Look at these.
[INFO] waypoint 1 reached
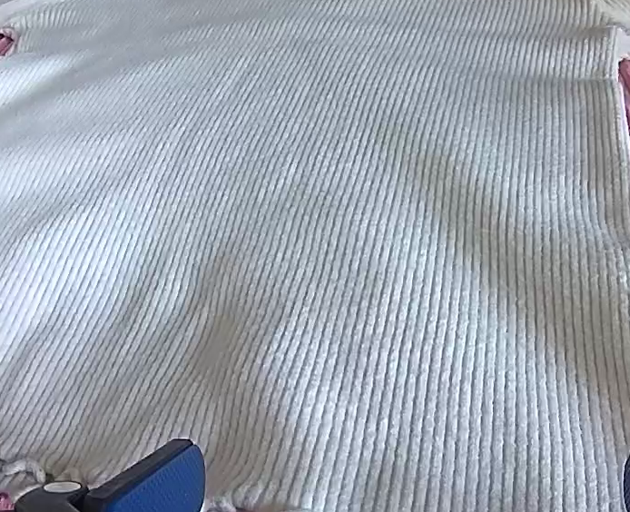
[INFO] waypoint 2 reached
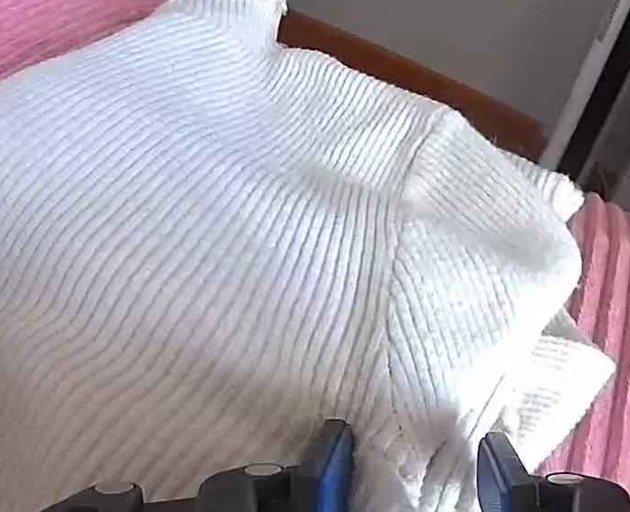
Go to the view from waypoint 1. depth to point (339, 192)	29 cm
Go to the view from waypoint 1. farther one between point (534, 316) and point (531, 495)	Point (534, 316)
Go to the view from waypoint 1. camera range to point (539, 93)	32 cm
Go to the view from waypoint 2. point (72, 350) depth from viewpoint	15 cm
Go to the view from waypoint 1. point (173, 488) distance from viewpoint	12 cm
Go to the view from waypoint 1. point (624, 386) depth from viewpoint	20 cm
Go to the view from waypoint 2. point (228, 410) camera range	14 cm
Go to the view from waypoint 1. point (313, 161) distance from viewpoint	31 cm
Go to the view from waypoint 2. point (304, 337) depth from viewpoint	16 cm
